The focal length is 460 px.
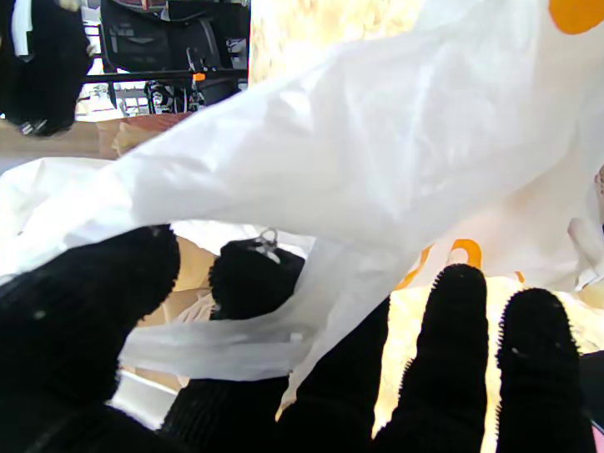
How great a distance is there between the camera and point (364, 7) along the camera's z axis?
425mm

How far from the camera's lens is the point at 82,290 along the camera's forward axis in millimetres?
69

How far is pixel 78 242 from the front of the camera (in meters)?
0.081

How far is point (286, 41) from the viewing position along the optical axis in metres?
0.616

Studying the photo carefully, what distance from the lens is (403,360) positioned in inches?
16.70

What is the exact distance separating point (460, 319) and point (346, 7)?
0.407m

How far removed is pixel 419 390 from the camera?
0.117 meters

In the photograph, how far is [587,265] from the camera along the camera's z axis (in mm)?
201

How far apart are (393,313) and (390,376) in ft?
0.221

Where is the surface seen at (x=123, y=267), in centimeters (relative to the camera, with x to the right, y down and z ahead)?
(-3.1, 0.7, 7.8)

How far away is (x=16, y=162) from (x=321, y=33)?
602mm

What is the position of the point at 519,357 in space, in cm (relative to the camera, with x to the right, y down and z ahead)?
(5.4, 3.3, 11.5)

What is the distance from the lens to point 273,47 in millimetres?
669

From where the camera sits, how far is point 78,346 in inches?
2.56

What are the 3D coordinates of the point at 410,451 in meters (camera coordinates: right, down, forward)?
(0.024, 0.049, 0.100)

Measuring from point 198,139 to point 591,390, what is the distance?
0.174 meters
